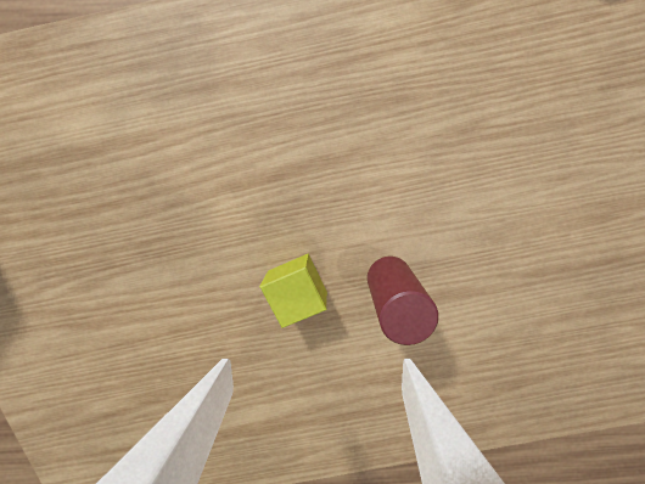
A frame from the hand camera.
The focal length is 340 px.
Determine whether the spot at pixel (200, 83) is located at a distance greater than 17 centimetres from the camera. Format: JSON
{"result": true}
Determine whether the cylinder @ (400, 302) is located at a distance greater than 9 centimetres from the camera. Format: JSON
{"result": true}
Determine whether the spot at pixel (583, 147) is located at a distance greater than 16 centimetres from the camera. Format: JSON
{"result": true}
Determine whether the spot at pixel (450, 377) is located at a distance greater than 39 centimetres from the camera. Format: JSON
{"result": false}
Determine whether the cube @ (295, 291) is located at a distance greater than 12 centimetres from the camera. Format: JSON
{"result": true}
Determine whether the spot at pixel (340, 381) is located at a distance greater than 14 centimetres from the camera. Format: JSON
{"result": true}
